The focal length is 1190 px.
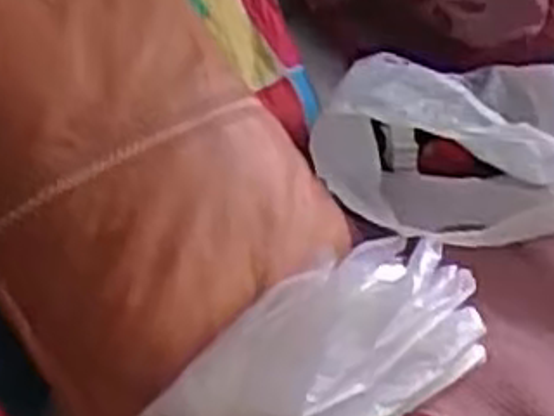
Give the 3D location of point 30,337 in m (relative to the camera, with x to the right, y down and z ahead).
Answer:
(-0.171, 0.090, 0.838)

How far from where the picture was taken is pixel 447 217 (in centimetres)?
113.0

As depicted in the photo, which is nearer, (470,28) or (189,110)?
(189,110)

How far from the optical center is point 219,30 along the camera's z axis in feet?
3.99

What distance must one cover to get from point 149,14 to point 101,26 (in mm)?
60

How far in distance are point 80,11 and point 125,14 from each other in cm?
4.1

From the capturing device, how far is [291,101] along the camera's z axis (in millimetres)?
1261

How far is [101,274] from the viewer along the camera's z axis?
845 millimetres

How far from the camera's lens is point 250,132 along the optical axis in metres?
1.00

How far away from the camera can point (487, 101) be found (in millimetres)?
1172

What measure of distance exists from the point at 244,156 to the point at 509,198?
28.4 centimetres

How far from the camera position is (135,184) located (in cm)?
84.9

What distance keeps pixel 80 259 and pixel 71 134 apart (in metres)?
0.09

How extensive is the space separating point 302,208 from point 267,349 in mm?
202

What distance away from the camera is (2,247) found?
832mm

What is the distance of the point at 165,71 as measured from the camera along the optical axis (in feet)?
3.13

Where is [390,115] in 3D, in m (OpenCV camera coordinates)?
(0.106, -0.087, 1.112)

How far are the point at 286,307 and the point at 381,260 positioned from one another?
79mm

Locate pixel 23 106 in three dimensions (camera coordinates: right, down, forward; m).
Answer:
(-0.180, -0.072, 0.860)

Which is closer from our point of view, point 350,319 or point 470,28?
point 350,319

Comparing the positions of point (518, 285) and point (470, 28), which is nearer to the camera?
point (518, 285)

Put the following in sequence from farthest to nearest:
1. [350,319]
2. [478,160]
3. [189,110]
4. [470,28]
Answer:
[470,28] → [478,160] → [189,110] → [350,319]

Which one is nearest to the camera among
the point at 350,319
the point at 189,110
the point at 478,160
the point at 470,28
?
the point at 350,319
